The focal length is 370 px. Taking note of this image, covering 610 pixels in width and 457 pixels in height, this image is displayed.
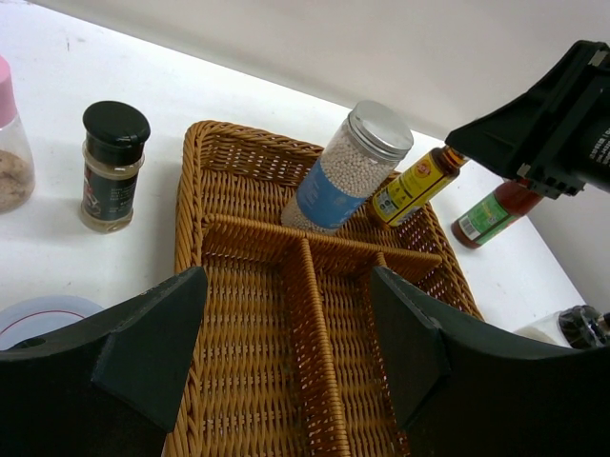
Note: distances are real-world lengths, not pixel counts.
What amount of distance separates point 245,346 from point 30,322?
0.149m

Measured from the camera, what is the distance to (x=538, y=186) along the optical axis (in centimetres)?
27.6

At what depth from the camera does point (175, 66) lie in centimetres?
49.3

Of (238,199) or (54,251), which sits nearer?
(54,251)

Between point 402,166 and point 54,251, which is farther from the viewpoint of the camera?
point 402,166

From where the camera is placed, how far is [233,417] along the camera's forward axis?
0.261 m

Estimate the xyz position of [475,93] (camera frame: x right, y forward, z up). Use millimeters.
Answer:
(348, 724, 275)

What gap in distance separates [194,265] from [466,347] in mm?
218

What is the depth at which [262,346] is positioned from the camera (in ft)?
0.995

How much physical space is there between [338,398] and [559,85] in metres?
0.262

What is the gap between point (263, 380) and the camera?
287 mm

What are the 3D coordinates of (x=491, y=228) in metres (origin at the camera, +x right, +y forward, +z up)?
(0.273, 0.522, 0.007)

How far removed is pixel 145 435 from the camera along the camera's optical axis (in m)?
0.093

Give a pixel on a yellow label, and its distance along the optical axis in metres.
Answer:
(412, 186), 0.367 metres

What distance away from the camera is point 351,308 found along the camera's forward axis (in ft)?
1.216

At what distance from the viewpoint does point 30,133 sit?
0.331 meters

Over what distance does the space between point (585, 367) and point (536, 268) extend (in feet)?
2.261

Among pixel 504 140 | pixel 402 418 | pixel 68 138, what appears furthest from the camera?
pixel 68 138
